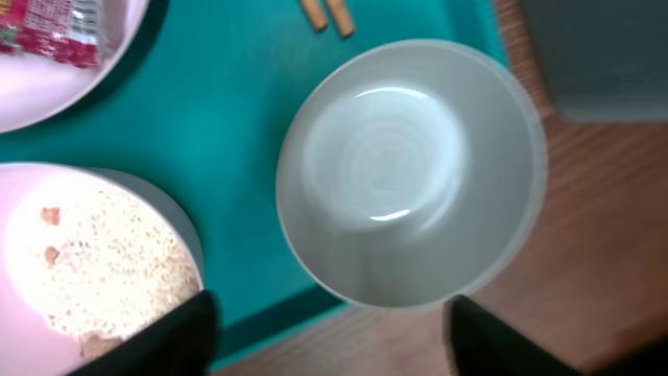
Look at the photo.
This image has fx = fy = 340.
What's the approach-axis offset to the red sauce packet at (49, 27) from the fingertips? Depth-wise, along the approach, the red sauce packet at (49, 27) lies in front of the fingers by 8.6 centimetres.
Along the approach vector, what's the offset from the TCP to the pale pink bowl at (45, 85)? For the fingertips to be even with the pale pink bowl at (45, 85), the arm must advance 9.5 centimetres.
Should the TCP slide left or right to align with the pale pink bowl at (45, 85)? Compared with the jaws, the pale pink bowl at (45, 85) is off to the left.
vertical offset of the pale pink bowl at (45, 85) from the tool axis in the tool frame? The up/down move of the end effector in its own frame that lines it up with the pale pink bowl at (45, 85) is 4.6 centimetres up.
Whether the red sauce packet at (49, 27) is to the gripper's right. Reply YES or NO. NO.
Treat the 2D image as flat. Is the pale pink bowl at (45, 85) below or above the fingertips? In the 2D image, the pale pink bowl at (45, 85) is above the fingertips.
